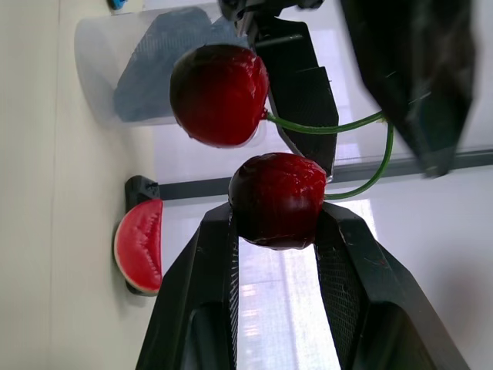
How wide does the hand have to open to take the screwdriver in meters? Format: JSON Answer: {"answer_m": null}
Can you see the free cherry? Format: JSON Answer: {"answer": true}
